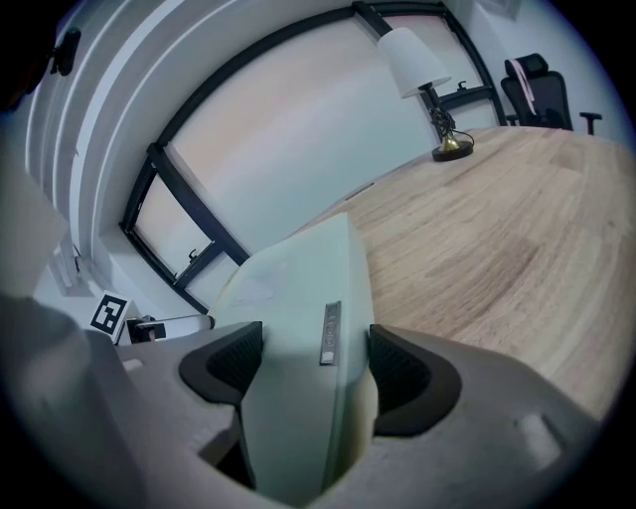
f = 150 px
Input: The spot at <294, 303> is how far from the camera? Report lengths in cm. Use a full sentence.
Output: Seen from the camera, the spot at <294, 303> lies at a depth of 11.0 cm.
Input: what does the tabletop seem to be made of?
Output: light-coloured wood
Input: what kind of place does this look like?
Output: a room with a desk by a window
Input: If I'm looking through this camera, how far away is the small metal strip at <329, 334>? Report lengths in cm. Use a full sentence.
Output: The estimated depth of the small metal strip at <329, 334> from the camera is 8.3 cm.
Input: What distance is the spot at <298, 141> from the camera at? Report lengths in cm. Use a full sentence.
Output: The spot at <298, 141> has a depth from the camera of 72.6 cm.
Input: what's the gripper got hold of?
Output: it's gripping a pale green, boxy object with a small label on it.
